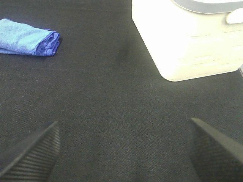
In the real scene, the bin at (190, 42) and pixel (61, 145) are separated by 301 mm, point to point.
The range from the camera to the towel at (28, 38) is 473 mm.
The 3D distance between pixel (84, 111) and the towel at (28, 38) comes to 243 mm.
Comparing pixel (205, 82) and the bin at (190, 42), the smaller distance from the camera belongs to the bin at (190, 42).
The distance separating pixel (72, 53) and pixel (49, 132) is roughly 419 mm.
